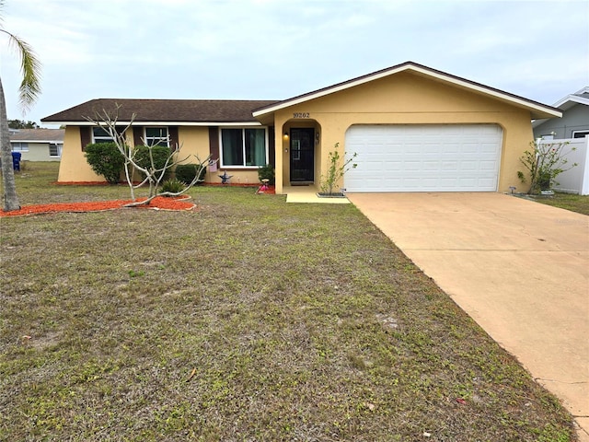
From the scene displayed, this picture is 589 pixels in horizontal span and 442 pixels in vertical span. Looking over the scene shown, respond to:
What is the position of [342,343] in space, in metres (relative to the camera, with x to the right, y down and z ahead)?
(0.39, 0.99, 3.06)

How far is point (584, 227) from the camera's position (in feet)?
24.8

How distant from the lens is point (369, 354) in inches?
114

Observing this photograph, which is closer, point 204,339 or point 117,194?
point 204,339

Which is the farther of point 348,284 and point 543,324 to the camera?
point 348,284

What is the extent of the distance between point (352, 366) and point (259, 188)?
11.9 m

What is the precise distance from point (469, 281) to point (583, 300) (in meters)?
1.10

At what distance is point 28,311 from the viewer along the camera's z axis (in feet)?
11.7

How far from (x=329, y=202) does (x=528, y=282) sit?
6.77 meters

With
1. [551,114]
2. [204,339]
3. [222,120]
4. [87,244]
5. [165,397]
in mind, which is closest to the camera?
[165,397]

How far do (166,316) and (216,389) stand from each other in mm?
1281

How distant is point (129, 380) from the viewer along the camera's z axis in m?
2.57

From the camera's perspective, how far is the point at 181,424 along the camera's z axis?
217 centimetres

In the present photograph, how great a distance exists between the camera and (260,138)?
15945 millimetres

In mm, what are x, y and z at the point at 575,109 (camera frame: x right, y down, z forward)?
(12514, -4977, 16891)

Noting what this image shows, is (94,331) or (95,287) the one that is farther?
(95,287)

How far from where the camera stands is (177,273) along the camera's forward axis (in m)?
4.73

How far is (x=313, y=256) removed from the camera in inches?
214

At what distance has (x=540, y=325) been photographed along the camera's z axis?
11.3 feet

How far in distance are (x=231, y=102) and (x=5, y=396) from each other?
1797 centimetres

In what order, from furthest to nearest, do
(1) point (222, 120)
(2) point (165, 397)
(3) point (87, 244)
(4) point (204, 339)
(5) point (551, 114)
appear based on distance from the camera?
1. (1) point (222, 120)
2. (5) point (551, 114)
3. (3) point (87, 244)
4. (4) point (204, 339)
5. (2) point (165, 397)

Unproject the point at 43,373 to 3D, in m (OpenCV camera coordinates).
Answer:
(-1.74, 1.06, 2.63)

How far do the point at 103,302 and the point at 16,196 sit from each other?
21.7ft
